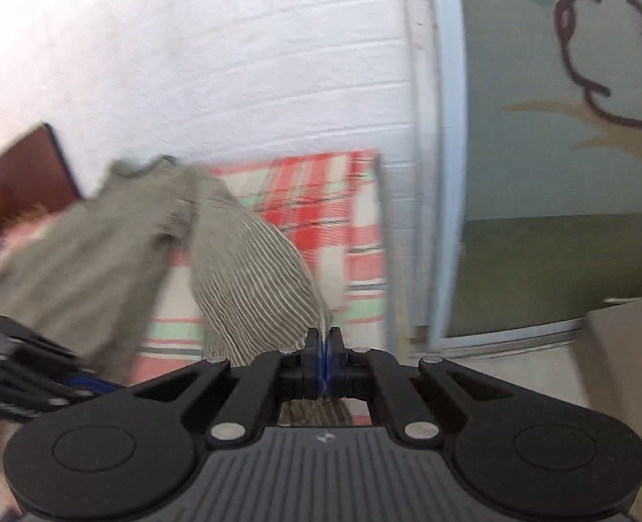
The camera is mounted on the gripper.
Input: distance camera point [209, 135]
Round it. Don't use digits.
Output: fifty-seven centimetres
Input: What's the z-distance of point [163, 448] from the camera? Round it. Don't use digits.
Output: five centimetres
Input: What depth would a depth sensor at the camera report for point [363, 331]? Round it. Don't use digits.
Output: twenty-seven centimetres
